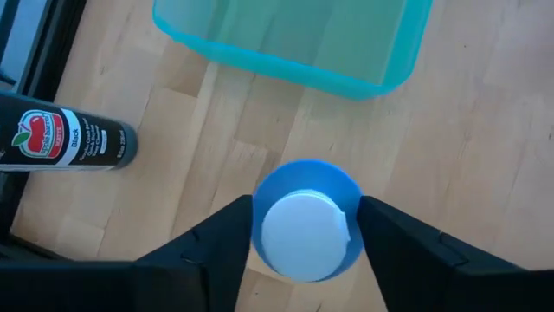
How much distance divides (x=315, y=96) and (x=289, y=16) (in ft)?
0.250

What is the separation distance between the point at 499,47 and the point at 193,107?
266 millimetres

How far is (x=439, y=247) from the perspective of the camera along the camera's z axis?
0.065 meters

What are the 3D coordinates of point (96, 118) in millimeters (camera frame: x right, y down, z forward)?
(-144, -32, 219)

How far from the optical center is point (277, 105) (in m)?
0.250

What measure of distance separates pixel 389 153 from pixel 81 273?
0.771 ft

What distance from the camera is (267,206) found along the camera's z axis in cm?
10.5

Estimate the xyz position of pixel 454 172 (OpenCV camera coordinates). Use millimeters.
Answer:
(145, 12, 231)

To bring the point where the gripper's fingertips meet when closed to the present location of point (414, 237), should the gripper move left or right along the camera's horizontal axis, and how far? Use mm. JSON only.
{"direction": "right", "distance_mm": 24}

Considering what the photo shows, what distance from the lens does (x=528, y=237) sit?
223 mm

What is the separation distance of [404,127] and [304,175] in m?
0.165

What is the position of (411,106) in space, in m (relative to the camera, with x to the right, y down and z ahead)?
(0.111, -0.044, 0.236)

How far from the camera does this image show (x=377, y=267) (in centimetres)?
8.9

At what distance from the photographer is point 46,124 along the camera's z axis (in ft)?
0.576

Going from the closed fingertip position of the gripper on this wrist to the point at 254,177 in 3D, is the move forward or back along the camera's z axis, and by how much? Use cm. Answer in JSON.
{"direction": "forward", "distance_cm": 14.3}

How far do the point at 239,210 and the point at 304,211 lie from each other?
21mm

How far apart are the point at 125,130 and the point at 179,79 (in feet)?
0.221

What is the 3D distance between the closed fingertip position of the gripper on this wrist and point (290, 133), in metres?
0.145

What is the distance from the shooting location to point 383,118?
0.238 metres

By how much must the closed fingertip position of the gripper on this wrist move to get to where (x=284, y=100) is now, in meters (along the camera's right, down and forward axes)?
(-0.006, -0.071, 0.140)

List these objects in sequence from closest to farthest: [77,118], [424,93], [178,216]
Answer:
[77,118] → [424,93] → [178,216]

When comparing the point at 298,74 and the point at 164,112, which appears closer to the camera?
the point at 298,74

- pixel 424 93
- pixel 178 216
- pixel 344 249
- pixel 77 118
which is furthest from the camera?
pixel 178 216

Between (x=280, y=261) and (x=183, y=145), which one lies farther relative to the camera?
(x=183, y=145)

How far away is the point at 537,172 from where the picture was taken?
223mm

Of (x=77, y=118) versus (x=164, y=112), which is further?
(x=164, y=112)

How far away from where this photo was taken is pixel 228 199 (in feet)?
0.838
